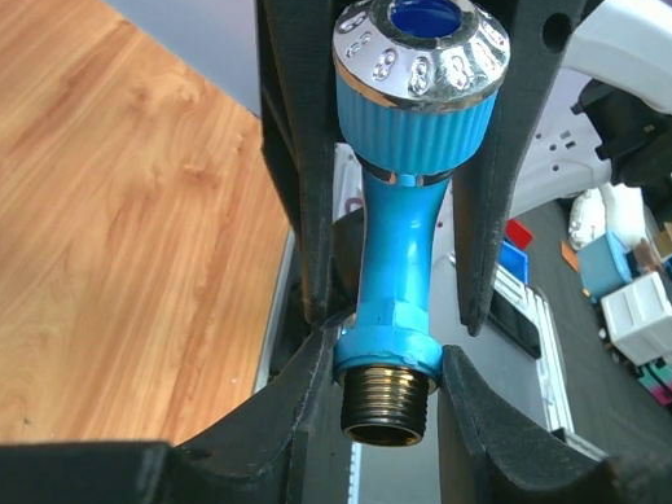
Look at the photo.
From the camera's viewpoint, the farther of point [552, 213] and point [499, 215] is point [552, 213].
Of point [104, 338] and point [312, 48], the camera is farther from point [104, 338].
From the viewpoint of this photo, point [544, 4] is 137 millimetres away.
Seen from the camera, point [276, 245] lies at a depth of 632 millimetres.
